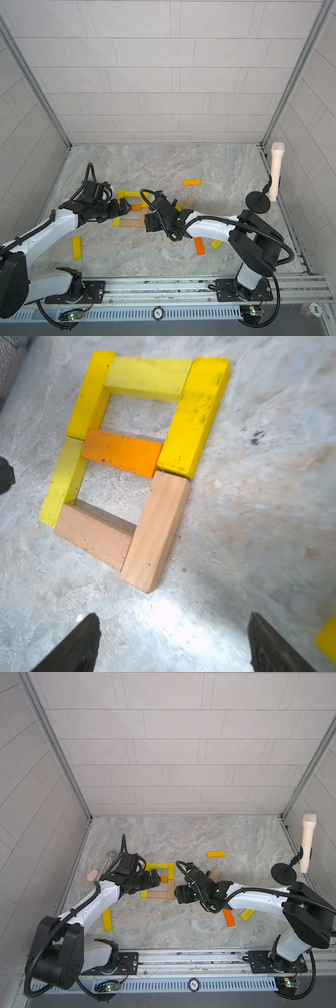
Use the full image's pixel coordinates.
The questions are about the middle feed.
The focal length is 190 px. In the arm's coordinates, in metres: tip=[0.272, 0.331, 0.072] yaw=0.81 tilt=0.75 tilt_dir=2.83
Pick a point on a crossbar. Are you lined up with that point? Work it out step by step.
Crossbar: at (122, 455)
Spot straight below the gripper: (199, 596)
Gap right in the image ≈ -0.067 m
Gap up in the image ≈ 0.113 m
Image right, in the arm's axes = (cos(yaw), sin(yaw)) = (cos(0.81), sin(0.81)) = (0.689, 0.724)
Image up, in the arm's axes = (-sin(yaw), cos(yaw)) = (-0.724, 0.689)
Move = gap right × image right + gap up × image up = -0.067 × (0.689, 0.724) + 0.113 × (-0.724, 0.689) = (-0.128, 0.029) m
Target = tip + move = (0.272, 0.331) + (-0.128, 0.029) = (0.144, 0.360) m
Length of the move = √((-0.128)² + 0.029²) = 0.131 m
Lined up (within 0.02 m)? 0.131 ≥ 0.02, so no
